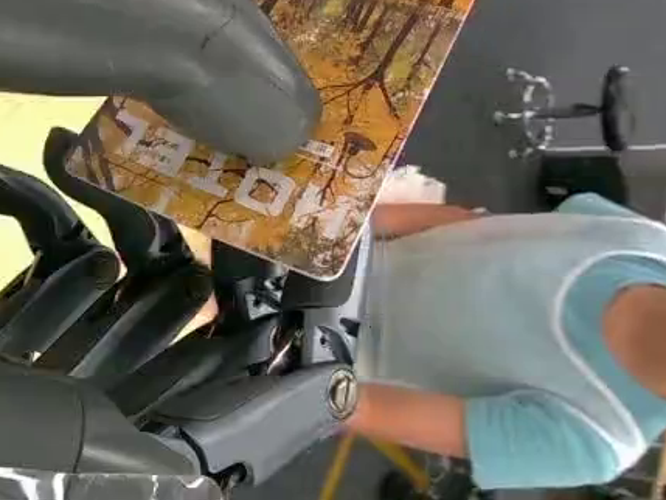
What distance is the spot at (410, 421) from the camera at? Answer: Depth: 31.7 in.
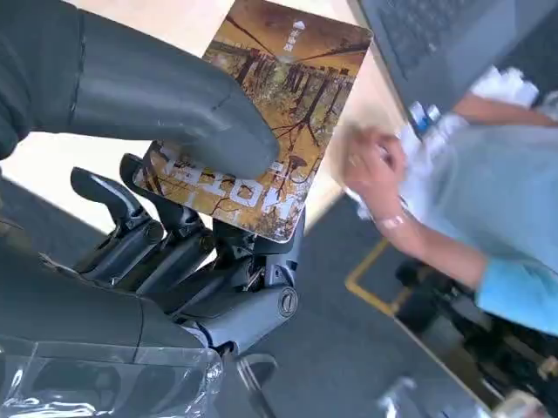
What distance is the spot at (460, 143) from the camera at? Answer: Depth: 33.0 in.
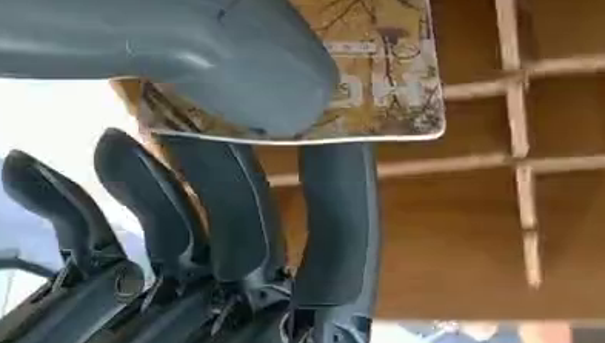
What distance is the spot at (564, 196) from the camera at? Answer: Depth: 8.6 in.
